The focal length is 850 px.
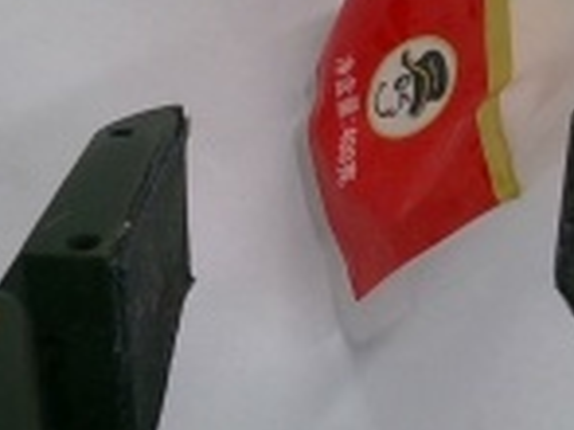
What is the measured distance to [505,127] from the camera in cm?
14.2

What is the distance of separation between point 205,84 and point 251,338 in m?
0.060

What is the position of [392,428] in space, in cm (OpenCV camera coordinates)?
(2.3, 4.5, 18.3)

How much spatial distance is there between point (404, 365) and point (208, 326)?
47 mm

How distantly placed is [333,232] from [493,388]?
0.053 meters

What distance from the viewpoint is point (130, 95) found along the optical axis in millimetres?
185

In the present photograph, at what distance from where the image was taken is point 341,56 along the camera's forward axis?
0.189m

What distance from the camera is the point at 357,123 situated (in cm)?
18.0

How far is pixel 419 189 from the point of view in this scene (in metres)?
0.160

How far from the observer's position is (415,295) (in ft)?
0.654

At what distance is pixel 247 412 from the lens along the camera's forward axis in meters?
0.169

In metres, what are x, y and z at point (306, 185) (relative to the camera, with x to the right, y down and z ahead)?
(0.005, -0.007, 0.197)

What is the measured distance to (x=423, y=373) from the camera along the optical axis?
0.631 ft

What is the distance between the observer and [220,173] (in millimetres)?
188

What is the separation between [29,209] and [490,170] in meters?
0.087

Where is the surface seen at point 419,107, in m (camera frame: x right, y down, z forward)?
(0.026, -0.021, 0.166)

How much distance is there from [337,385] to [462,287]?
45 mm

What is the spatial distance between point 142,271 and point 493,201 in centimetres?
6.9
